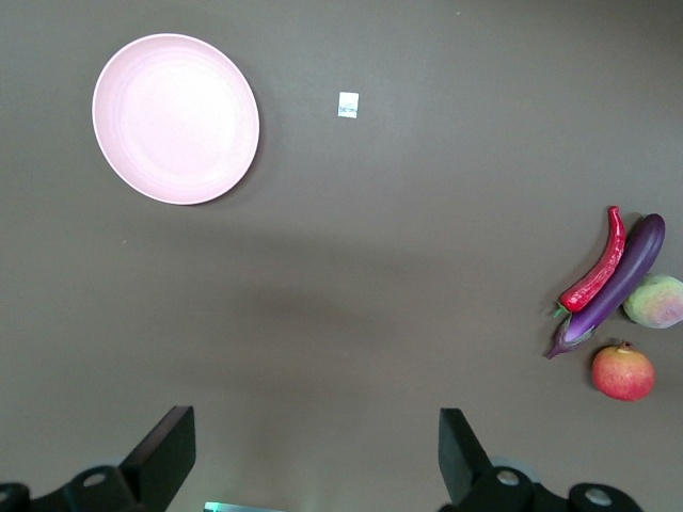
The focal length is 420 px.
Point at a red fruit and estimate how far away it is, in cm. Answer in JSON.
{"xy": [622, 372], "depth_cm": 58.1}
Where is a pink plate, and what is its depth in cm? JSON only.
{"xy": [176, 117], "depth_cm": 52.1}
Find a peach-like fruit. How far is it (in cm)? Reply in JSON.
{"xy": [654, 302], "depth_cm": 55.8}
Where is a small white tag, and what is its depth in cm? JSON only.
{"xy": [348, 105], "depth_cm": 52.9}
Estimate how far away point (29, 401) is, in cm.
61.0
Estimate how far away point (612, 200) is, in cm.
57.5
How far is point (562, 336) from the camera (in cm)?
59.9
